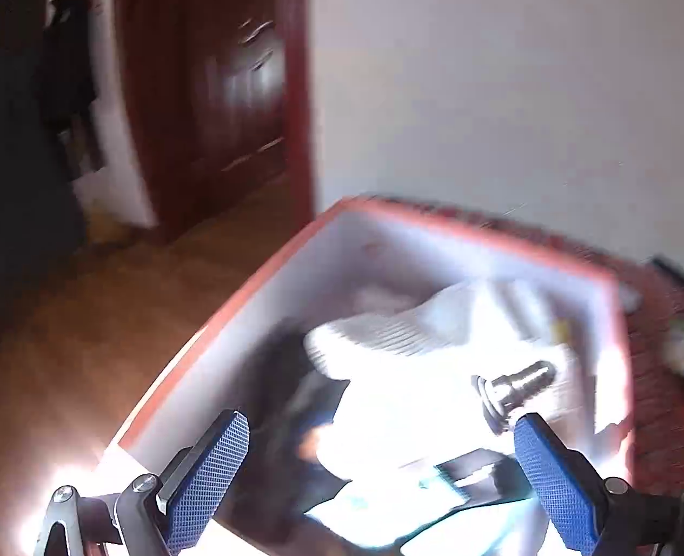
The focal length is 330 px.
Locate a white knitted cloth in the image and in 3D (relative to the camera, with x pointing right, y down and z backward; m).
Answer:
(404, 331), at (0.048, 0.041, -0.252)

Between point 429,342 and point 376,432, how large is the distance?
82 mm

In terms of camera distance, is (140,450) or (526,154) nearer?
(140,450)

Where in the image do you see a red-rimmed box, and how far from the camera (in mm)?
(464, 234), 308 mm

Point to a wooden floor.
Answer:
[80, 358]

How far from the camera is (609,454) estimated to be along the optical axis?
151 mm

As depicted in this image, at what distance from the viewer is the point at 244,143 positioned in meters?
1.620

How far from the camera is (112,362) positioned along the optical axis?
0.896 m

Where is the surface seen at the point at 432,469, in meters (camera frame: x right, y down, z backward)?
(0.056, 0.121, -0.181)

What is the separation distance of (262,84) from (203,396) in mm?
1822

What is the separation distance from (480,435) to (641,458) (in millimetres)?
247

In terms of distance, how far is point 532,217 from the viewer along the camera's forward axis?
63.7 cm

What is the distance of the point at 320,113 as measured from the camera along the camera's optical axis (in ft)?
2.402

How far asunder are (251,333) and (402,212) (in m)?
0.193

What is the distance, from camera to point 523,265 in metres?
0.291

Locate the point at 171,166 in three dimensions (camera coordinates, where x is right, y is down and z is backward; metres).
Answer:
(-0.751, -0.504, -1.277)

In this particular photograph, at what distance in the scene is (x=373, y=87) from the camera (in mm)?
638

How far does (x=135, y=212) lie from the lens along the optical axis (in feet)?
4.544

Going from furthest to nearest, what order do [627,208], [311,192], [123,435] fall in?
[311,192] > [627,208] > [123,435]

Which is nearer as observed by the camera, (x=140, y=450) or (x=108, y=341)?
(x=140, y=450)
